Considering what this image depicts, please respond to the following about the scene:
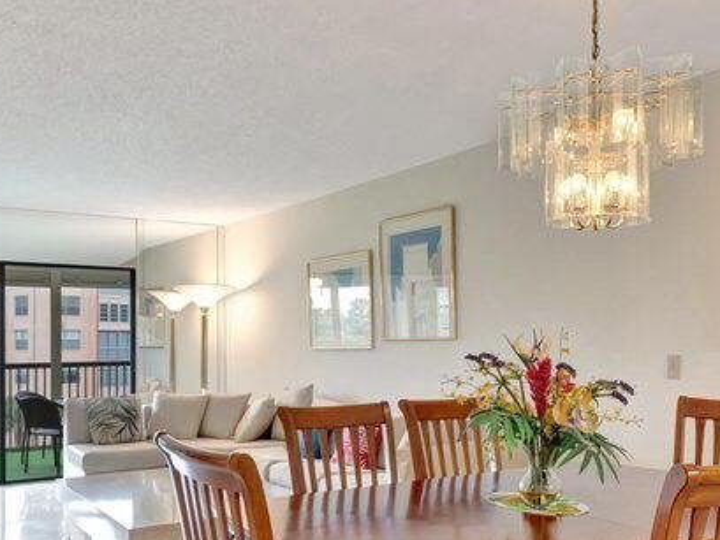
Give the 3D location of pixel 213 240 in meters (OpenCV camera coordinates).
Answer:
(-1.38, -0.26, 7.32)

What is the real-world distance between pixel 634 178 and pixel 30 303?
18.1ft

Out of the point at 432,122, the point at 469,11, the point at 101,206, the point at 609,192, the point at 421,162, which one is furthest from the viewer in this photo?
the point at 101,206

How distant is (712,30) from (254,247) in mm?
4372

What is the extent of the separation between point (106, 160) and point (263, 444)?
2.32 metres

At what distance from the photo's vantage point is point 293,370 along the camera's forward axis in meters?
6.26

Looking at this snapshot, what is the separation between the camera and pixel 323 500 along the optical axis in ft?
7.27

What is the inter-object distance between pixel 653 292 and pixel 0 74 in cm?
304

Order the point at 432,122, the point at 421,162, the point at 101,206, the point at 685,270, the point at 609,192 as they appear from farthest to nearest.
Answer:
the point at 101,206 > the point at 421,162 > the point at 432,122 > the point at 685,270 > the point at 609,192

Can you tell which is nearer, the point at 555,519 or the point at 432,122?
the point at 555,519

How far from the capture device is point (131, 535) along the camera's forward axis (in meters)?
3.46

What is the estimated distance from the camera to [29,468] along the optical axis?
21.3 feet

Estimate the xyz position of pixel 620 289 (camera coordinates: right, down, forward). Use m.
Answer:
(1.23, 0.11, 3.84)

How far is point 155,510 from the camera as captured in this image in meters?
3.81

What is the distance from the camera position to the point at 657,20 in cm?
304

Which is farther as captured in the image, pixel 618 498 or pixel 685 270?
pixel 685 270

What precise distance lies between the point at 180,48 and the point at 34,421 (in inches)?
168

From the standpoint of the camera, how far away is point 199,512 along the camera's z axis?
5.39 ft

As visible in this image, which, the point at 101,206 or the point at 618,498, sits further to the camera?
the point at 101,206

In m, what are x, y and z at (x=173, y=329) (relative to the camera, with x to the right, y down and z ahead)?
(-1.76, 0.58, 7.21)

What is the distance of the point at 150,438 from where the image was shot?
5937mm

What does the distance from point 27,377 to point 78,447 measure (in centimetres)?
121

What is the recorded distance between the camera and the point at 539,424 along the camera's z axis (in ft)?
6.84
